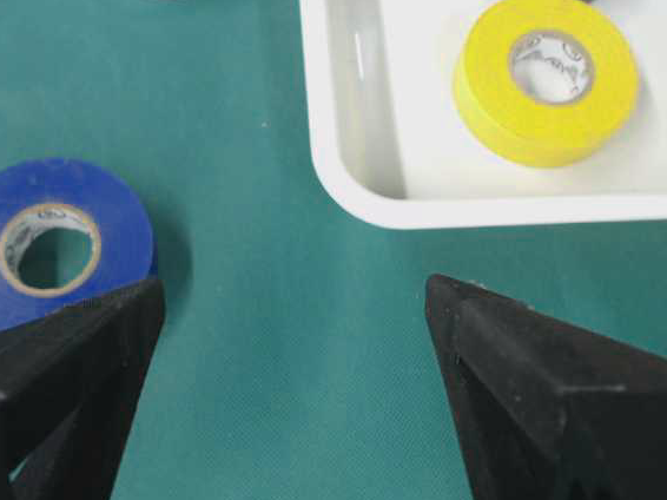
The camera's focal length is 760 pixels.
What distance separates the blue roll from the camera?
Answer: ~28.7 cm.
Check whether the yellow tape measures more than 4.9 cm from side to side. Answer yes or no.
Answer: Yes.
